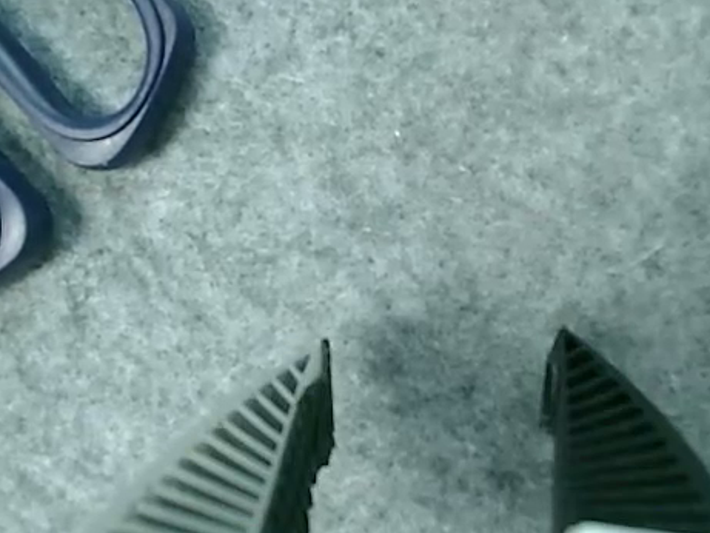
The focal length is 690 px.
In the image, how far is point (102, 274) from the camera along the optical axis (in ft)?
0.438

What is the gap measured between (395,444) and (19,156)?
8.7cm

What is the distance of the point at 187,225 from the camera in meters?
0.129

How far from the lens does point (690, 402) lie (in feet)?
0.383

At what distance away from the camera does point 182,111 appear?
0.126m

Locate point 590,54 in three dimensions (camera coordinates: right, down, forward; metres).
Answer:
(0.039, -0.035, 0.112)

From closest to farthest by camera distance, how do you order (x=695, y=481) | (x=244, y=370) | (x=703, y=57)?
(x=695, y=481)
(x=703, y=57)
(x=244, y=370)

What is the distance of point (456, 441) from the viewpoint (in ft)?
0.410

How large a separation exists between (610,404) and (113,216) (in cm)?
9.2

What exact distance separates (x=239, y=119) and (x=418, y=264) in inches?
1.61

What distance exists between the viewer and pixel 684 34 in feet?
0.358

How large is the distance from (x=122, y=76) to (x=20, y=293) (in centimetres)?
4.6

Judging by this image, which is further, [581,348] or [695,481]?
[581,348]

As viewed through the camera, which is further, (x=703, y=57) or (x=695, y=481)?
(x=703, y=57)

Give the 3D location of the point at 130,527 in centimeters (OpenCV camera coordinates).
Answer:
(-2.6, 3.0, 8.4)

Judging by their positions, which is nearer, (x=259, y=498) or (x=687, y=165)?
(x=259, y=498)

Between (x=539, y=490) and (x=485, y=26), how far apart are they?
81mm

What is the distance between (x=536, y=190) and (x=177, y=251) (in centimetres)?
6.6

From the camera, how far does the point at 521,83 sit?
0.376 feet

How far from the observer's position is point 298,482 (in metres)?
0.096

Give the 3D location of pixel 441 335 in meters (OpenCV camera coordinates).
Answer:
(0.015, 0.012, 0.123)

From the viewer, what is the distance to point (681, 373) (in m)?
0.116

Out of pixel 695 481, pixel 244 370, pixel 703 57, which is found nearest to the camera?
pixel 695 481
